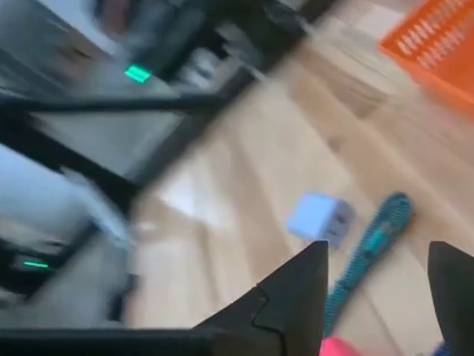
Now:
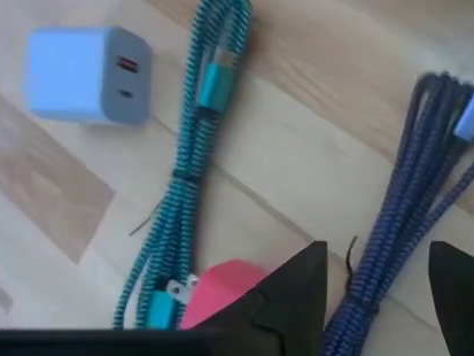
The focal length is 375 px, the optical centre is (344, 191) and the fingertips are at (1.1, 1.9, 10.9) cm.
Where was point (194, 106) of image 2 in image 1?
[363, 248]
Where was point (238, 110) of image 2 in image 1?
[385, 259]
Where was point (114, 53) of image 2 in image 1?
[335, 212]
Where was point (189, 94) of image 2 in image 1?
[362, 241]
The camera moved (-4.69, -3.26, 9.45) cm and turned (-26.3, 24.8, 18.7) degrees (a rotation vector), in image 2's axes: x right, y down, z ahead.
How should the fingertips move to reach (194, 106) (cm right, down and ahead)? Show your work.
Same point in image 1: (363, 248)
Lens distortion: small
With the camera's turn undone = (363, 248) rotated by (26.3, -24.8, -18.7) degrees = (180, 89)
Disparity in y = 89 − 106 = -17 px
Pixels from centre = 89 − 191 = -102 px
Depth = (focal length × move down − pixels from centre × move ahead) ÷ disparity = (375 × (-3.26) − (-102) × 9.45) ÷ (-17) = (-1222.5 − (-963.9)) ÷ (-17) = -258.6 ÷ (-17) = 15.2 cm
Right of the camera = (x − centre x) × depth ÷ focal length = (194 − 344) × 15.2 ÷ 375 = -6.1 cm
Down from the camera = (y − centre y) × depth ÷ focal length = (106 − 191) × 15.2 ÷ 375 = -3.4 cm
Offset = (right, down, depth) − fingertips = (-6.1, -3.4, 15.2) − (1.1, 1.9, 10.9) = (-7.2, -5.3, 4.3) cm
Between the fingers? no
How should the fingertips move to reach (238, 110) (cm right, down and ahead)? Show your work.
Same point in image 1: (385, 259)
Lens distortion: small
With the camera's turn undone = (385, 259) rotated by (26.3, -24.8, -18.7) degrees = (208, 93)
Disparity in x = 208 − 238 = -30 px
Pixels from centre = 208 − 344 = -136 px
Depth = (focal length × move right − pixels from centre × move ahead) ÷ disparity = (375 × (-4.69) − (-136) × 9.45) ÷ (-30) = (-1758.75 − (-1285.2)) ÷ (-30) = -473.55 ÷ (-30) = 15.8 cm
Right of the camera = (x − centre x) × depth ÷ focal length = (238 − 344) × 15.8 ÷ 375 = -4.5 cm
Down from the camera = (y − centre y) × depth ÷ focal length = (110 − 191) × 15.8 ÷ 375 = -3.4 cm
Offset = (right, down, depth) − fingertips = (-4.5, -3.4, 15.8) − (1.1, 1.9, 10.9) = (-5.6, -5.3, 4.9) cm
Between the fingers? no
